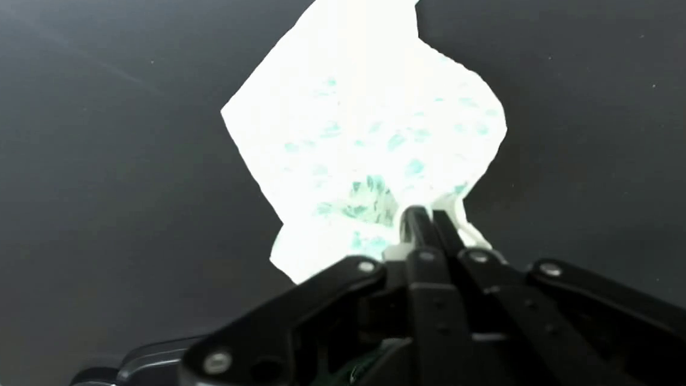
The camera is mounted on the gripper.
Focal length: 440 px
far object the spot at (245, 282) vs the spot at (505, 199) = The spot at (245, 282)
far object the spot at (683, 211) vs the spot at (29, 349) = The spot at (29, 349)
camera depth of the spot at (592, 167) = 35.3 cm
